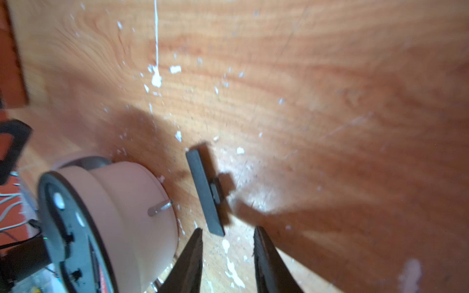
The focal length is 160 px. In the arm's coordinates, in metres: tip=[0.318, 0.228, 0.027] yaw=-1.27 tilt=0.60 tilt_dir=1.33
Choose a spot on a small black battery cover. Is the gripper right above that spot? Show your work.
Small black battery cover: at (204, 189)
Where the gripper would land: (240, 224)
Gap right in the image ~ -0.023 m
Gap up in the image ~ 0.019 m
Image right, in the arm's axes = (cos(yaw), sin(yaw)) = (cos(-1.27), sin(-1.27)) = (0.296, -0.955)
Image up, in the arm's axes = (-sin(yaw), cos(yaw)) = (0.955, 0.296)
Move = gap right * image right + gap up * image up = -0.023 * (0.296, -0.955) + 0.019 * (0.955, 0.296) = (0.011, 0.028) m
Goal = tip + move = (0.318, 0.228) + (0.011, 0.028) = (0.329, 0.256) m
Distance to move = sqrt(0.011**2 + 0.028**2) = 0.030 m
Lined up (within 0.02 m)? 0.030 >= 0.02, so no
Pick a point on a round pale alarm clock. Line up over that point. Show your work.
Round pale alarm clock: at (127, 210)
Where the gripper would land: (240, 224)
Gap right in the image ~ -0.067 m
Gap up in the image ~ 0.005 m
Image right, in the arm's axes = (cos(yaw), sin(yaw)) = (cos(-1.27), sin(-1.27)) = (0.296, -0.955)
Image up, in the arm's axes = (-sin(yaw), cos(yaw)) = (0.955, 0.296)
Move = gap right * image right + gap up * image up = -0.067 * (0.296, -0.955) + 0.005 * (0.955, 0.296) = (-0.015, 0.065) m
Goal = tip + move = (0.318, 0.228) + (-0.015, 0.065) = (0.303, 0.293) m
Distance to move = sqrt((-0.015)**2 + 0.065**2) = 0.067 m
Lined up to begin with (within 0.02 m)? 0.067 >= 0.02, so no
